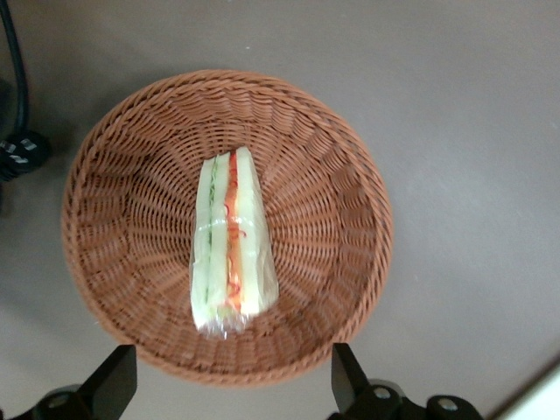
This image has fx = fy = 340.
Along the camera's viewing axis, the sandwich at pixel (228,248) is 25.5cm out.
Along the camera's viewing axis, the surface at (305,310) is 35.9cm out.
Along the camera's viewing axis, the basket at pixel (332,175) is 32.6cm out.
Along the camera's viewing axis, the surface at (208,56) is 31.8cm out.
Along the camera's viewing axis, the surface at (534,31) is 30.9cm out.
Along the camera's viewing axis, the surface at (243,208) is 27.1cm out.
